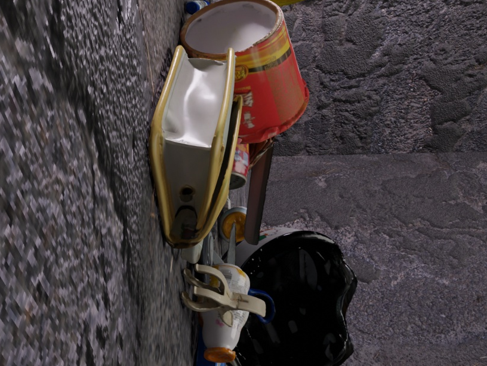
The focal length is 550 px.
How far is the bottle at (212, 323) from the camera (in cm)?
63.7
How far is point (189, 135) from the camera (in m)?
0.468
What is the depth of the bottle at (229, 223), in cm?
105.6
